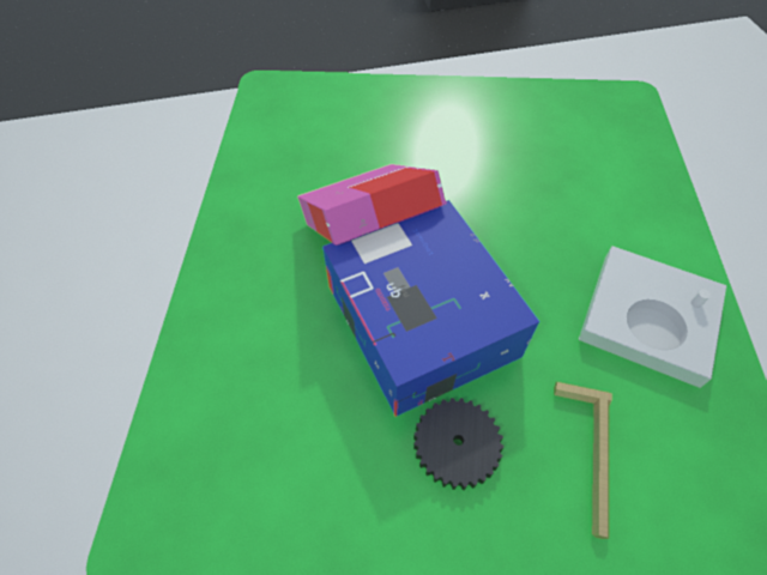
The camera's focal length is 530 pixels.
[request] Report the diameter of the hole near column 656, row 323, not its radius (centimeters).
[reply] 3.8cm
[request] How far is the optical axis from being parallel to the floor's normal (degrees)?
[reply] 34°
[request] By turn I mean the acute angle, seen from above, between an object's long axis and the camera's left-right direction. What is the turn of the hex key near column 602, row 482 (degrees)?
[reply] 77°
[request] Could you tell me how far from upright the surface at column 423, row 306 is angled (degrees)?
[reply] 90°
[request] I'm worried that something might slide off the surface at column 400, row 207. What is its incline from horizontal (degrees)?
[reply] 52°
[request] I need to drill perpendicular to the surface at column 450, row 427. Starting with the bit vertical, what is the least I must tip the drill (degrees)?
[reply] 0°
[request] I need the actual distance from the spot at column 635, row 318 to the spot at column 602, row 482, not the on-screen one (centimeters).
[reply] 11.9cm
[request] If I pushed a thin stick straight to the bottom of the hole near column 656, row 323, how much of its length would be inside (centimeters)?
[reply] 1.1cm
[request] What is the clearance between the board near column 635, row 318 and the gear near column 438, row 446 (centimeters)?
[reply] 8.5cm
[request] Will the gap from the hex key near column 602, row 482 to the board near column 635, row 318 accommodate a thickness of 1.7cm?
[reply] yes
